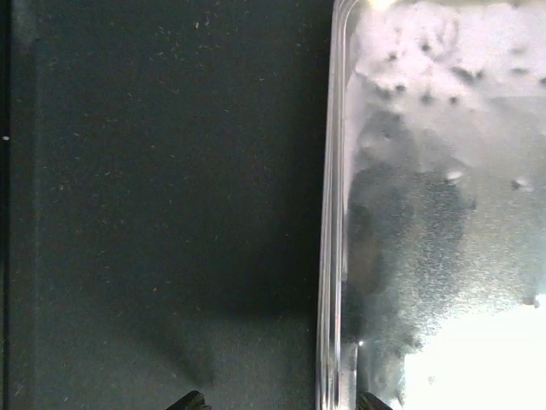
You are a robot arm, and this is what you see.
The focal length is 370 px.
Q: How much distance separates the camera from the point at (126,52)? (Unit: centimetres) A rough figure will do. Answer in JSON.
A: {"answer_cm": 11}
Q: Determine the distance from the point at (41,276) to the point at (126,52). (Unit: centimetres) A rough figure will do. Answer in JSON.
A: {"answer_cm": 7}
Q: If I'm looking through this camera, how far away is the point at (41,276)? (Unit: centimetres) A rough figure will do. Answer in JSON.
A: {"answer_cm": 11}
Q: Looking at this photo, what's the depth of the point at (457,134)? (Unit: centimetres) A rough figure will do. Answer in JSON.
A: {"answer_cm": 11}
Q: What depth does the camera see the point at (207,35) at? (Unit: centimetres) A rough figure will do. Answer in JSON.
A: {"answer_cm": 11}
